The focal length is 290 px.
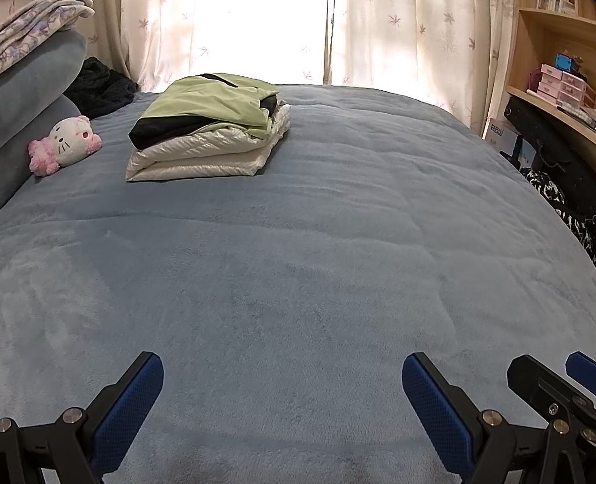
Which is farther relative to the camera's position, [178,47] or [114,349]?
[178,47]

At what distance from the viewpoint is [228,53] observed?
1117 mm

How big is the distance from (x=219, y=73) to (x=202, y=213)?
460 millimetres

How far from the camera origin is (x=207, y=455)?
16.3 cm

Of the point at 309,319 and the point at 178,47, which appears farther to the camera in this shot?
the point at 178,47

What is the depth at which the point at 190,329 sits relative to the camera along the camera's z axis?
25.6 centimetres

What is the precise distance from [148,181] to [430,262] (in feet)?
1.687

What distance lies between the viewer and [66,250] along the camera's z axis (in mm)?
334

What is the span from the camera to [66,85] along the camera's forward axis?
608 mm

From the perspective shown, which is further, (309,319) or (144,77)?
(144,77)

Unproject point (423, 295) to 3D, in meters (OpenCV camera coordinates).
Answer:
(0.148, 0.059, 0.309)

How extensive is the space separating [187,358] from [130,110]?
43.69 inches

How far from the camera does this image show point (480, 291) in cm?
31.9

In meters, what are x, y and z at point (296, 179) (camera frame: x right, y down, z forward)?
(-0.001, -0.111, 0.502)

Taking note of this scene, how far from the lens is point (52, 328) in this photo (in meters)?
0.230

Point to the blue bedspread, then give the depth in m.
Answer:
[281,261], 0.339 m

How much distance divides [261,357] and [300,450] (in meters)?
0.091

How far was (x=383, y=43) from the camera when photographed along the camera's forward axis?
3.475 ft
